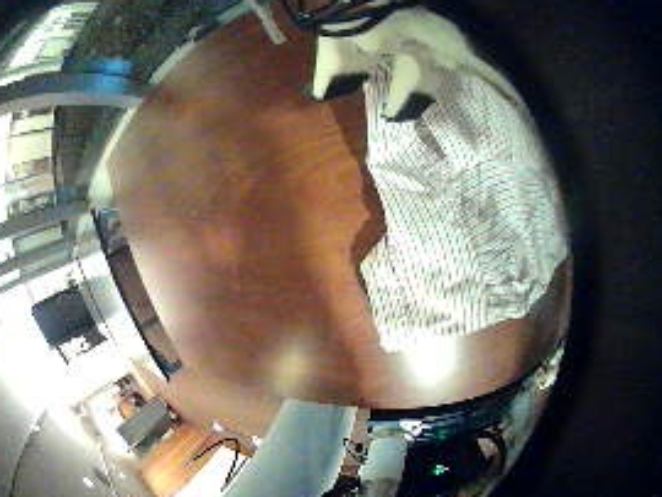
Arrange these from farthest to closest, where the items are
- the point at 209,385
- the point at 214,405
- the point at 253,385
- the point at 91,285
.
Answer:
the point at 214,405, the point at 209,385, the point at 91,285, the point at 253,385

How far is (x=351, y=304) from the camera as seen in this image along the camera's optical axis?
208 millimetres

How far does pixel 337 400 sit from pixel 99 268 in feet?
3.038

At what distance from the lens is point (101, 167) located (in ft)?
1.729

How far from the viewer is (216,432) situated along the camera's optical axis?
2215 millimetres

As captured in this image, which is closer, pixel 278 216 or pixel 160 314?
pixel 278 216

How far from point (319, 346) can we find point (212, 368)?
28.2 centimetres

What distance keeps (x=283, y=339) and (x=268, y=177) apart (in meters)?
0.210

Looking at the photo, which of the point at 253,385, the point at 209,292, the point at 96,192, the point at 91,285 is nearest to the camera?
the point at 209,292

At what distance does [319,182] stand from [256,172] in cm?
7.0

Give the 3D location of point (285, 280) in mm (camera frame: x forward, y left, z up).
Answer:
(212, 51, -37)

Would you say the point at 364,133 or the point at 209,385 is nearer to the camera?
the point at 364,133

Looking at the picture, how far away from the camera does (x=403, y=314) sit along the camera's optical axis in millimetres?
152

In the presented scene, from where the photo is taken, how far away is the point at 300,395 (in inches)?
10.27

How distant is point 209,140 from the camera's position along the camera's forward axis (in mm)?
176

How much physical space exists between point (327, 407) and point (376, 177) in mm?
1211

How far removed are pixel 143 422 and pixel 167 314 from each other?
18.862ft

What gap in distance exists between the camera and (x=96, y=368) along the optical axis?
1541 mm

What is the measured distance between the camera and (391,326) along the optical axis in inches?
5.95

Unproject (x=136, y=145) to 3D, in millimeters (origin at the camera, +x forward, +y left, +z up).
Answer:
(180, 313, 212)

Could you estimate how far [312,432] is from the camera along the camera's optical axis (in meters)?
0.701

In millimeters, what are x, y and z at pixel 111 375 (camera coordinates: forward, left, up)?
(2020, 6635, -4320)

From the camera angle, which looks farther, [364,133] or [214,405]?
[214,405]
